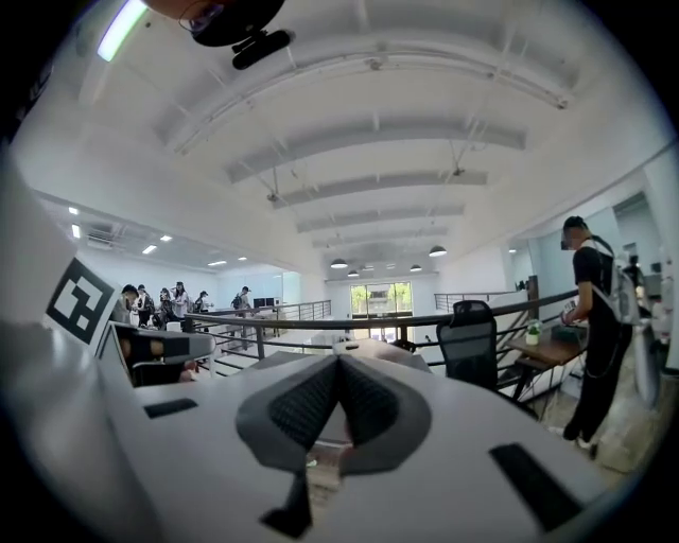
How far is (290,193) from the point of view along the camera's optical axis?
3574mm

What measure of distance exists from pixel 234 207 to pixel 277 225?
4.811ft

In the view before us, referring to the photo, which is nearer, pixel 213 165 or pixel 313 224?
pixel 213 165

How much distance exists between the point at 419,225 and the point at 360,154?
3427 millimetres

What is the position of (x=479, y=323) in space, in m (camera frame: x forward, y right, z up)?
(0.876, 0.952, -0.355)

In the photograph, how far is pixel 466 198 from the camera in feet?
12.164

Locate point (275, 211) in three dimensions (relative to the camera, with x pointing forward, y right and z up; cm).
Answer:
(402.7, -180.2, 167.6)

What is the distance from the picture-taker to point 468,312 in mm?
892

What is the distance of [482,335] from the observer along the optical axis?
84.4 cm

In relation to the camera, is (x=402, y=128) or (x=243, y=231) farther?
(x=243, y=231)

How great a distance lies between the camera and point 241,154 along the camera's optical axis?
210.3 cm

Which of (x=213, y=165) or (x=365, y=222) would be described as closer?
(x=213, y=165)

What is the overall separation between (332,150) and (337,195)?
1.385 meters

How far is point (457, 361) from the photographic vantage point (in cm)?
82.2

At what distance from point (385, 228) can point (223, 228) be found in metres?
4.713

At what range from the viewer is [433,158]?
255.1cm

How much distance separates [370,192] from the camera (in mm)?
3712

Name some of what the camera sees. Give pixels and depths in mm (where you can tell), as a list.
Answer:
- dark tubular railing (265,322): 1464 mm
- black mesh office chair (466,339)
- white ribbed ceiling (371,138): 2041 mm
- standing person (594,318)
